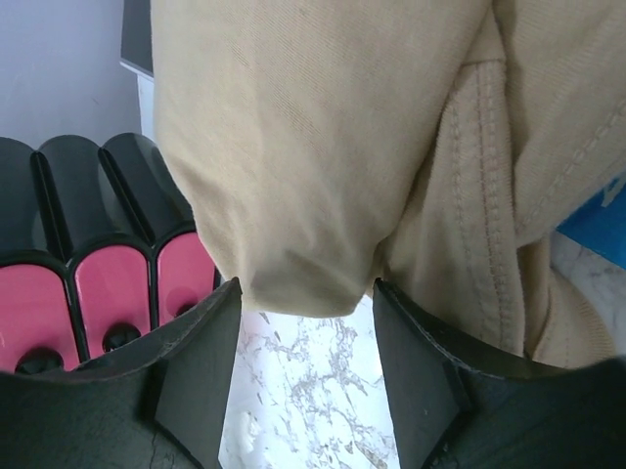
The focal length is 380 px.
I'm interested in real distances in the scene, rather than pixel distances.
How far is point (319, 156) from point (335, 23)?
3.4 centimetres

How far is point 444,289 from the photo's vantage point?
0.10 metres

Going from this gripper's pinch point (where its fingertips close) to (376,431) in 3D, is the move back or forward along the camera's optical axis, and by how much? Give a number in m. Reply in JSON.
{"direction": "forward", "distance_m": 0.064}

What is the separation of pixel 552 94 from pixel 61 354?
357mm

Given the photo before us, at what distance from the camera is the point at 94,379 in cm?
5.4

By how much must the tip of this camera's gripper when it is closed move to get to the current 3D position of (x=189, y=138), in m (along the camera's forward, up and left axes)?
(0.031, 0.067, 0.056)

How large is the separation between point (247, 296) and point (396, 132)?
9.9cm

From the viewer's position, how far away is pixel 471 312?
97mm

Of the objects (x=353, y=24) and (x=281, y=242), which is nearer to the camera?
(x=353, y=24)

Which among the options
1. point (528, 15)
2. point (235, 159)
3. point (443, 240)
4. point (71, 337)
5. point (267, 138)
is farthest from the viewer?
point (71, 337)

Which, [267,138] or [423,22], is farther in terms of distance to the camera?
[267,138]

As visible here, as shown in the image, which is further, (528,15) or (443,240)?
(443,240)

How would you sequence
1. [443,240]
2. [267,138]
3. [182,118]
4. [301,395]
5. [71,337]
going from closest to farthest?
[443,240], [267,138], [182,118], [301,395], [71,337]

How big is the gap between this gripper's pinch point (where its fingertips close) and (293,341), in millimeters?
135

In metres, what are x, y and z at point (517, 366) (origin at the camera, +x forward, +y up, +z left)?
(0.068, -0.024, -0.037)

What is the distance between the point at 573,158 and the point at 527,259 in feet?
0.10

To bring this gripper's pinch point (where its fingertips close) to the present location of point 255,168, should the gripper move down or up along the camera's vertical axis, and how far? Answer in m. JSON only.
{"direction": "up", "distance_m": 0.045}

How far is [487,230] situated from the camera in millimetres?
87

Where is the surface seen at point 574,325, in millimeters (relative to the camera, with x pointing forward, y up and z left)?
(106, -25, -74)

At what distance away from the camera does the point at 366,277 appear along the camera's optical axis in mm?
135

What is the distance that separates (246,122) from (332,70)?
0.05 metres

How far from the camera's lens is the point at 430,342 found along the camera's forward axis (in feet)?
0.28

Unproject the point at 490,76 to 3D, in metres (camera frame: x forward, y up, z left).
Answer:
(0.080, 0.033, -0.038)

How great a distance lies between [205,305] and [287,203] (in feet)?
0.14

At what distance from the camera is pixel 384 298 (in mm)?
128

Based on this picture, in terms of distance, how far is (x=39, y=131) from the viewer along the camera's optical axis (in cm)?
49.5

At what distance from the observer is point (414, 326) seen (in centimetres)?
9.7
